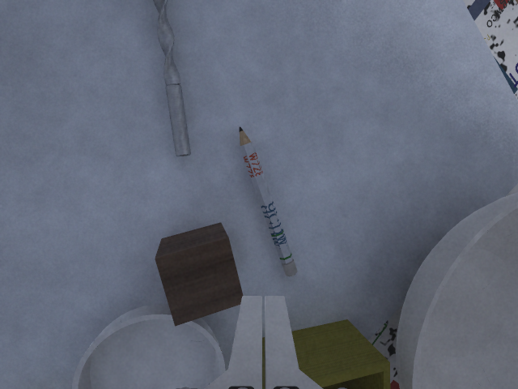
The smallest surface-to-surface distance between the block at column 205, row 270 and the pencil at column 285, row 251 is 3cm.
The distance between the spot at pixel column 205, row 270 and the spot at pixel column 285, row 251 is 6cm.
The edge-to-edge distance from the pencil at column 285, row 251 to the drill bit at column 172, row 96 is 3cm.
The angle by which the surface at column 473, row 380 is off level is 32 degrees.
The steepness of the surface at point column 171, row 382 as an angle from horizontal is 0 degrees.
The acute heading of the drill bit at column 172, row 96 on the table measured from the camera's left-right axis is 84 degrees.
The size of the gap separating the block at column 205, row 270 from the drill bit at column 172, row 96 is 5cm.
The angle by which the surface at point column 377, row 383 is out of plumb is 0 degrees.
